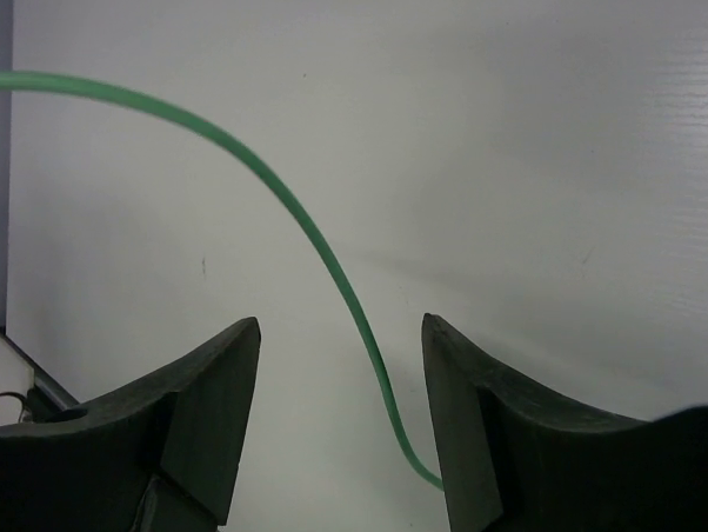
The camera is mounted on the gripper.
What's the distance from my viewpoint to point (443,418)?
a: 27.7 centimeters b: 43.2 centimeters c: 11.4 centimeters d: 17.7 centimeters
c

How much distance separates the camera from point (398,303)?
a: 22.8 centimeters b: 49.4 centimeters
a

So how far away from us is point (224,292) in this picture?
a: 31.6 centimeters b: 15.5 centimeters
a

How far is point (398,303) to point (335,509)?
a: 12.8 centimeters b: 20.2 centimeters
a

